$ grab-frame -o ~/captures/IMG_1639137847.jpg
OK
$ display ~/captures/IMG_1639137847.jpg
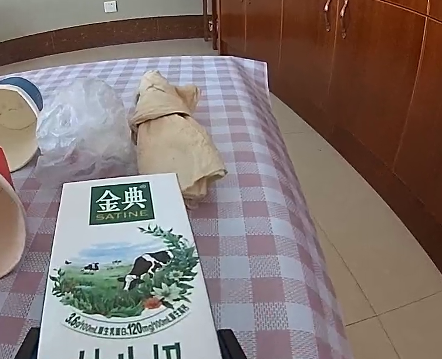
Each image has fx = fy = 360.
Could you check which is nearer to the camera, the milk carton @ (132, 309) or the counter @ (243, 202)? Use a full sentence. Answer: Of the milk carton @ (132, 309) and the counter @ (243, 202), the one in front from the camera's view is the milk carton.
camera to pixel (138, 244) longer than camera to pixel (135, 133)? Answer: no
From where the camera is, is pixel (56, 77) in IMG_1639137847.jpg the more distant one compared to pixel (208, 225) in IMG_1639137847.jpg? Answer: yes
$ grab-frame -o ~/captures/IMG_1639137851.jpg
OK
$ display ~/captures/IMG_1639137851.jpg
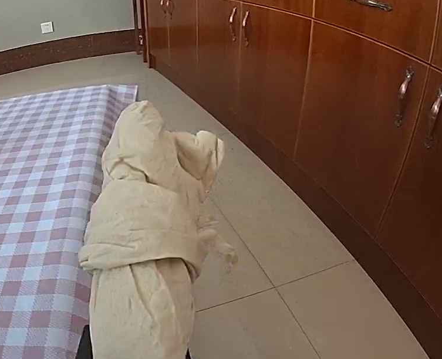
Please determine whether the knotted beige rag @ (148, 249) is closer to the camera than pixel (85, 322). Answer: yes
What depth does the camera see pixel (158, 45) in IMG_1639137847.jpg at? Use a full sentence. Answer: Relative to the camera, pixel (158, 45) in IMG_1639137847.jpg sits at a depth of 242.5 centimetres.
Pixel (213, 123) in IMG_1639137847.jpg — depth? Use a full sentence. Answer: Along the camera's viewing axis, pixel (213, 123) in IMG_1639137847.jpg is 30.2 centimetres out.
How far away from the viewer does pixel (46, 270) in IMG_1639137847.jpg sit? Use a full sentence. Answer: The distance from the camera to pixel (46, 270) in IMG_1639137847.jpg is 16.0 centimetres.
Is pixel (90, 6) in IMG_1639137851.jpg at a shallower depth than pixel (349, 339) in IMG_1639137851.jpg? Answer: no
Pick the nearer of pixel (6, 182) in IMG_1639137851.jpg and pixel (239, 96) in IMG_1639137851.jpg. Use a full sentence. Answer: Depth-wise, of pixel (6, 182) in IMG_1639137851.jpg and pixel (239, 96) in IMG_1639137851.jpg, the nearer is pixel (6, 182) in IMG_1639137851.jpg.
